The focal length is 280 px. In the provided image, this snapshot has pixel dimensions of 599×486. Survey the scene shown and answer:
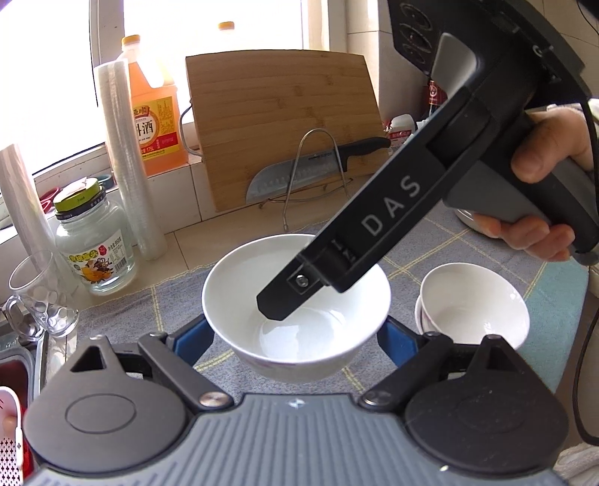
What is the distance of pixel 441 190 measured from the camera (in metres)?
0.070

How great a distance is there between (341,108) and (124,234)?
1.362ft

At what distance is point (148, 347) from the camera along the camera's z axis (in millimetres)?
84

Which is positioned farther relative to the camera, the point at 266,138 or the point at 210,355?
the point at 266,138

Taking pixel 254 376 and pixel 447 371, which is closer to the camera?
pixel 447 371

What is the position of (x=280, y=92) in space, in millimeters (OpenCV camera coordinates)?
(-25, -255, 396)

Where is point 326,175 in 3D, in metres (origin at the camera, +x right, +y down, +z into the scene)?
(0.049, -0.126, 0.450)

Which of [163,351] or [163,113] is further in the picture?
[163,113]

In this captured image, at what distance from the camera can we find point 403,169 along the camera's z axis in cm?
7.1

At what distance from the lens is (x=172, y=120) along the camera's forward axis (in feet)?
1.227

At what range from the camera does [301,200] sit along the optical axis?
519mm

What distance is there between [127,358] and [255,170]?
35.2 cm

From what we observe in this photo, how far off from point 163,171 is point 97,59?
275 millimetres

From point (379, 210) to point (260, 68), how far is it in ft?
1.367

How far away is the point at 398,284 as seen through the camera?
32.9 centimetres

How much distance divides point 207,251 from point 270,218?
0.125 metres

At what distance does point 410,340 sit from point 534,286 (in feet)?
1.186

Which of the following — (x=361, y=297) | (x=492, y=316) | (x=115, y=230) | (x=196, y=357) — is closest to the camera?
(x=196, y=357)

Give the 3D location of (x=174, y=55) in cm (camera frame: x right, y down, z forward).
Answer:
(-21.3, -34.1, 36.3)

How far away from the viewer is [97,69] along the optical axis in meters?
0.222

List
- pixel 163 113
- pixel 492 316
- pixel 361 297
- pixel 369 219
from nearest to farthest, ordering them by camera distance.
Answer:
1. pixel 369 219
2. pixel 361 297
3. pixel 492 316
4. pixel 163 113

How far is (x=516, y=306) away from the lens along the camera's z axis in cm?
20.0

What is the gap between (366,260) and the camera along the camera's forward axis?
81 millimetres
